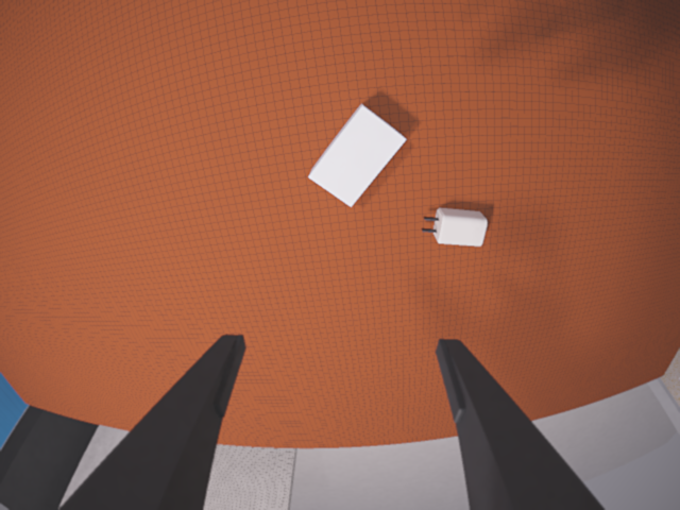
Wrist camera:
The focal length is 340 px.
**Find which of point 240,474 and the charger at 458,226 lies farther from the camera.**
point 240,474

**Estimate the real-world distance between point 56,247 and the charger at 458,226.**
52.3 centimeters

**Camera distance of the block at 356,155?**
27.5 centimeters

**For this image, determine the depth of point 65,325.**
44.1 centimeters

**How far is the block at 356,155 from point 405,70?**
9.2 centimeters

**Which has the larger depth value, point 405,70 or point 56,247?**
point 56,247

